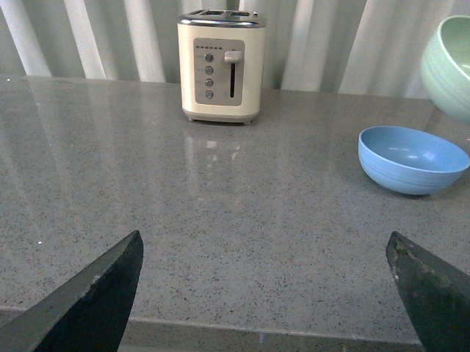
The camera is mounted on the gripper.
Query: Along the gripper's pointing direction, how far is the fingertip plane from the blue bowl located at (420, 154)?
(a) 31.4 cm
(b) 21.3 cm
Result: (a) 31.4 cm
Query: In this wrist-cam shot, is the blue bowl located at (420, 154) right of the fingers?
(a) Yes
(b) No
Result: (a) Yes
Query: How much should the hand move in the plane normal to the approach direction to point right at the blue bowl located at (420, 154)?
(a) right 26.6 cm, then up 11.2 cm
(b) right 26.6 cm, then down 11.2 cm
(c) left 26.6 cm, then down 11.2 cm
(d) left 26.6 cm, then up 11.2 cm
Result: (b) right 26.6 cm, then down 11.2 cm
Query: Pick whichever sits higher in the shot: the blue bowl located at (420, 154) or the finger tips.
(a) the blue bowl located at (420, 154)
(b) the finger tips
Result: (a) the blue bowl located at (420, 154)
